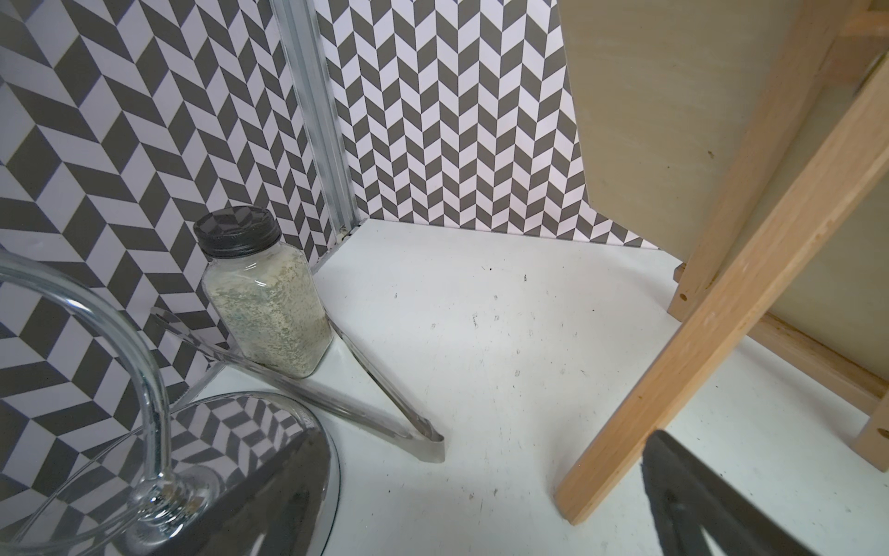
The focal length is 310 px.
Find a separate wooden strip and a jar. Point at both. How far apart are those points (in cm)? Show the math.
Separate wooden strip: at (776, 255), depth ≈ 11.4 cm
Jar: at (257, 282), depth ≈ 22.3 cm
Gap in the image plane ≈ 26.0 cm
Depth gap = 22.3 - 11.4 = 10.9 cm
Total distance = √(gap in the image plane² + depth gap²) = √(26.0² + 10.9²) = 28.2 cm
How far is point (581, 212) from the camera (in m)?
0.491
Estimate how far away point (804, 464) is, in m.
0.213
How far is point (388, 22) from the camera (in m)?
0.392
